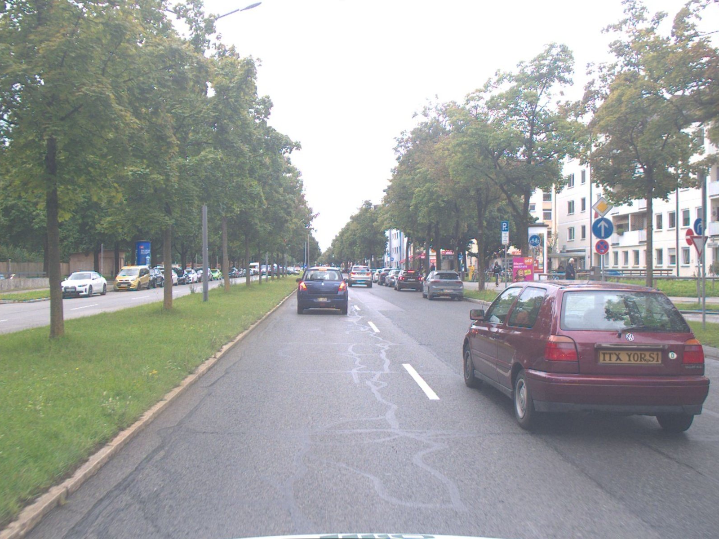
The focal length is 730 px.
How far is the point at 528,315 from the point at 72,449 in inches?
174

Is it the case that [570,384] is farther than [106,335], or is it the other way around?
[106,335]

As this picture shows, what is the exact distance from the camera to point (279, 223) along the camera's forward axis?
40.8 m

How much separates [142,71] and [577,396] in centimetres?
748

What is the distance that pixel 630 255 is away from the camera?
6956 centimetres

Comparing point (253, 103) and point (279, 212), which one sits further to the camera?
point (279, 212)

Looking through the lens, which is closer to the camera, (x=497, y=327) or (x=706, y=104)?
(x=497, y=327)

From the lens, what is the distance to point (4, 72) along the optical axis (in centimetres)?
886

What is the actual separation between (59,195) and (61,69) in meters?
2.46

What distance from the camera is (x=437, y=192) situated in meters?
43.5

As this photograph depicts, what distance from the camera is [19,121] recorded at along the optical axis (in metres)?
11.2

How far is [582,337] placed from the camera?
19.7 feet

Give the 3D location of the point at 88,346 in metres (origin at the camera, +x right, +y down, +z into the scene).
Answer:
(-4.17, 1.12, 11.04)

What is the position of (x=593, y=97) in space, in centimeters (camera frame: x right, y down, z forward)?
(579, -407, 1812)

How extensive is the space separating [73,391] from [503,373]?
15.0ft

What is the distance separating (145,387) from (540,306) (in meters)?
4.17

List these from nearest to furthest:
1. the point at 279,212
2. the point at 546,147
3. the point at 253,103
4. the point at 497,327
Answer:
the point at 497,327 → the point at 253,103 → the point at 546,147 → the point at 279,212

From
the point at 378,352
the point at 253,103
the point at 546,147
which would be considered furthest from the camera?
the point at 546,147

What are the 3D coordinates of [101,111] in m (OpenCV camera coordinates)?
(-3.30, -1.92, 9.18)

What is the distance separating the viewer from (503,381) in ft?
26.0

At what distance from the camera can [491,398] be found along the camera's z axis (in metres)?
8.47

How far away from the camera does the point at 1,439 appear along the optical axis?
522 centimetres

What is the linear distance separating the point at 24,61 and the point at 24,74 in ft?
3.51
